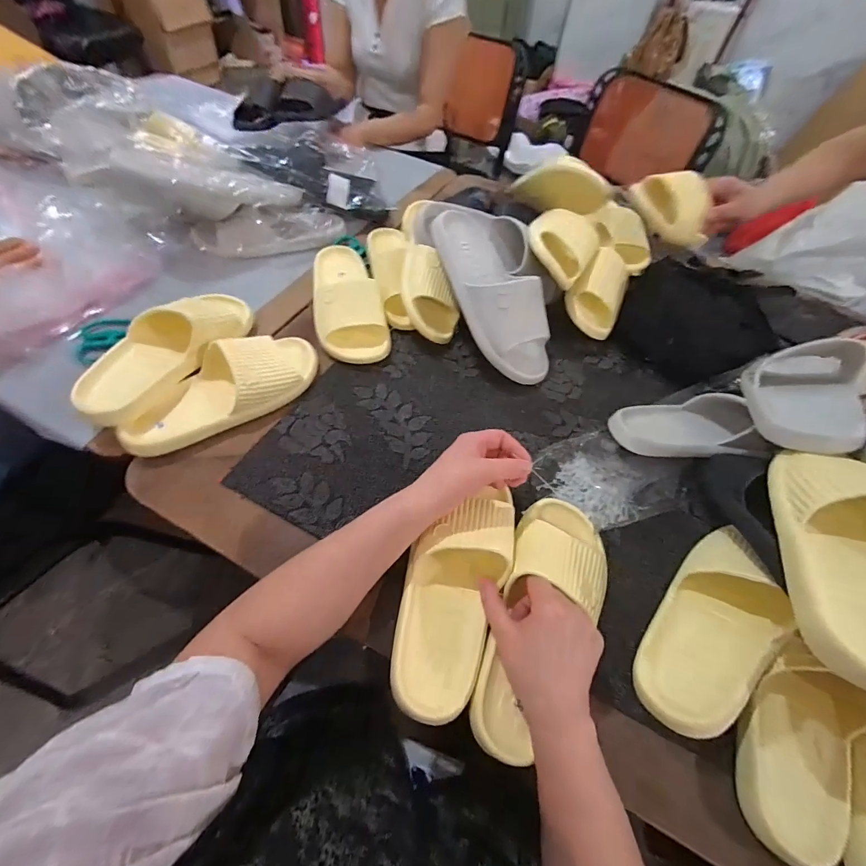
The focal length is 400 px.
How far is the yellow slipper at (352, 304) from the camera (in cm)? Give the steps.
Edges: (330, 245), (361, 365)
True span across the view ≈ 19.0 cm
Apparent span = √((361 - 330)² + (365 - 245)²) = 124 px
Depth = focal length × true span / apparent span = 400 × 19.0 / 124 = 61.3 cm
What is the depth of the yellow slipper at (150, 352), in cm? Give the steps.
Edges: (78, 411), (231, 296)
True span across the view ≈ 25.1 cm
Apparent span = √((231 - 78)² + (411 - 296)²) = 191 px
Depth = focal length × true span / apparent span = 400 × 25.1 / 191 = 52.6 cm
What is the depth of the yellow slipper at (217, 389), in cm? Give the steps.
Edges: (115, 433), (316, 351)
True span across the view ≈ 27.7 cm
Apparent span = √((316 - 115)² + (433 - 351)²) = 217 px
Depth = focal length × true span / apparent span = 400 × 27.7 / 217 = 51.1 cm
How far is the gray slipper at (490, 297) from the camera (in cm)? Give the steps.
Edges: (458, 208), (532, 385)
True span across the view ≈ 28.0 cm
Apparent span = √((532 - 458)² + (385 - 208)²) = 192 px
Depth = focal length × true span / apparent span = 400 × 28.0 / 192 = 58.3 cm
